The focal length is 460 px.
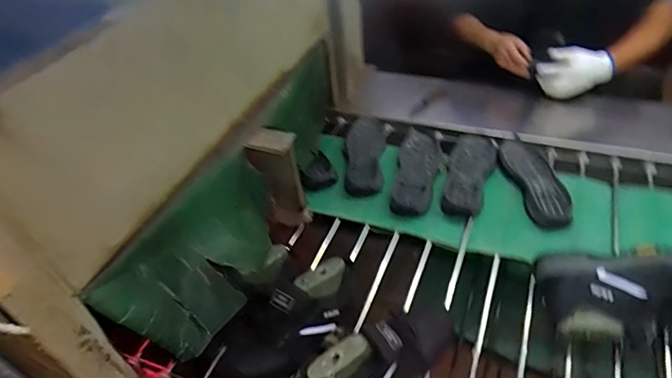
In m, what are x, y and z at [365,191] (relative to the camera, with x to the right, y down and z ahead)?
(0.068, 0.005, 1.066)

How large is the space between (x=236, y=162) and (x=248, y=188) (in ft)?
0.179

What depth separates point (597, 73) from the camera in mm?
1179

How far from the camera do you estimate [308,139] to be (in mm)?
1124

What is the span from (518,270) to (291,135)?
679 millimetres

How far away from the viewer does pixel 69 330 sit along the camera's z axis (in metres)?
0.555

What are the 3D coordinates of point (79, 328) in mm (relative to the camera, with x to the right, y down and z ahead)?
(-318, 172, 570)

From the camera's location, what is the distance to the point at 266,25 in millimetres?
988

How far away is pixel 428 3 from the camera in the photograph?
4.526 feet

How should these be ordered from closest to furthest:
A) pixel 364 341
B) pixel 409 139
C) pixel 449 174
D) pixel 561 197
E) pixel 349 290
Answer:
pixel 364 341, pixel 349 290, pixel 561 197, pixel 449 174, pixel 409 139

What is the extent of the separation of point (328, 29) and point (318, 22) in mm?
42

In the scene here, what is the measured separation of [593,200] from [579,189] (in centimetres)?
4.4

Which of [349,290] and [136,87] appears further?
[349,290]

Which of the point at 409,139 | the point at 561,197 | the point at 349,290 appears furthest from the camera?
the point at 409,139

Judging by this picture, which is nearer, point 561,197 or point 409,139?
point 561,197

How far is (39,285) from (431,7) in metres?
1.254

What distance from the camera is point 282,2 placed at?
100.5 centimetres

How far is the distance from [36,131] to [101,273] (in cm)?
22.6

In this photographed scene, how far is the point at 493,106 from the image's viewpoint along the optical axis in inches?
53.40

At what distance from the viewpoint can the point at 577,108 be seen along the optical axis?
126.9 centimetres

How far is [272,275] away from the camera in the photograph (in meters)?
0.824

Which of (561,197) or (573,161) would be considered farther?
(573,161)

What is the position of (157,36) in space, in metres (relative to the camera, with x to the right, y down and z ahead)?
(-0.288, -0.245, 0.741)
